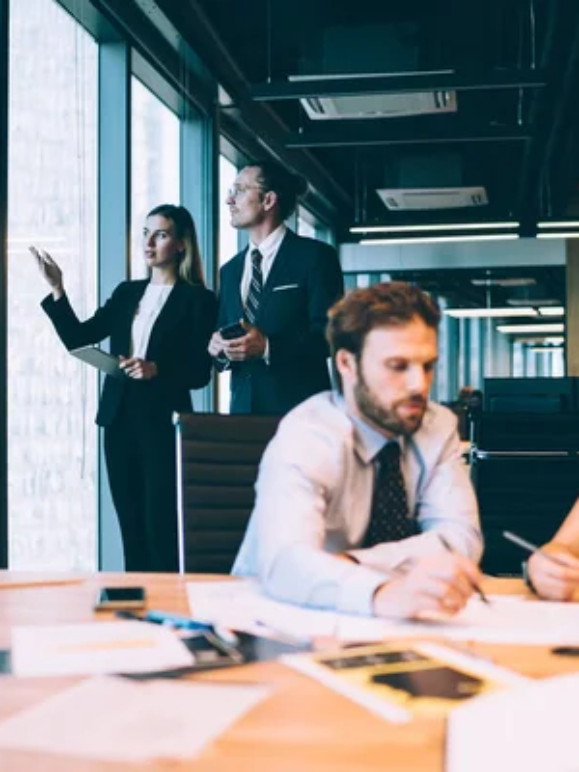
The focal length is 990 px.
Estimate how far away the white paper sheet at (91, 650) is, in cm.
127.0
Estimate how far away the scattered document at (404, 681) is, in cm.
112.5
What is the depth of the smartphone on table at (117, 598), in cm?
157.4
